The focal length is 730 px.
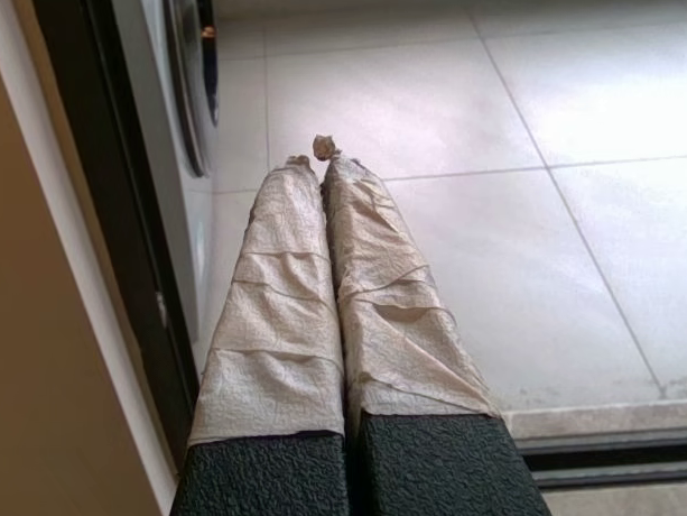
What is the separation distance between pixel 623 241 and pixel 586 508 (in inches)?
21.80

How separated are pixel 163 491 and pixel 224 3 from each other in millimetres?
1567

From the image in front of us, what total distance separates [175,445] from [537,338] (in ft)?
2.072

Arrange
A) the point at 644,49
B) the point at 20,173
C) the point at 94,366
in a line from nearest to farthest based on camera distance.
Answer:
the point at 20,173 < the point at 94,366 < the point at 644,49

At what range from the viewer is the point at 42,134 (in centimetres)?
54.3

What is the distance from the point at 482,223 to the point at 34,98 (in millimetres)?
1047

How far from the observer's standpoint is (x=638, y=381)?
3.948 ft

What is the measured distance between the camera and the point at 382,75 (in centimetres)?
180.9

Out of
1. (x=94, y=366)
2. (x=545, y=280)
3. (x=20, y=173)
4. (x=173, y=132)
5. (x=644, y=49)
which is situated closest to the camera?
(x=20, y=173)

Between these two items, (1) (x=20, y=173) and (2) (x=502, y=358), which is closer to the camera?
(1) (x=20, y=173)

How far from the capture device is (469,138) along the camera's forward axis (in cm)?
162.6

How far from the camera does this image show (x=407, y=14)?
78.89 inches

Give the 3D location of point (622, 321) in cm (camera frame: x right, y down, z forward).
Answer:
(46.5, 10.5, 129.1)

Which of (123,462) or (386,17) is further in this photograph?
(386,17)

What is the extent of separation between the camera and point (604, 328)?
1280mm

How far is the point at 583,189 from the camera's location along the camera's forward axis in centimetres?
151.4

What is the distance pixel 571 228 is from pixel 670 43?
0.742 m

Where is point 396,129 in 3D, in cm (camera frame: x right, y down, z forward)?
(11.4, -29.4, 165.9)

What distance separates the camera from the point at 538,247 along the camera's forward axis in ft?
4.609

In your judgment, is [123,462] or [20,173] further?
[123,462]

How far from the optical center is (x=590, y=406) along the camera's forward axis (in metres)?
1.184

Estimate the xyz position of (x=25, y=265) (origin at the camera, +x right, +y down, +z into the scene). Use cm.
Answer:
(-27.0, 0.6, 58.6)

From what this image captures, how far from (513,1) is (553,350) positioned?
3.799ft
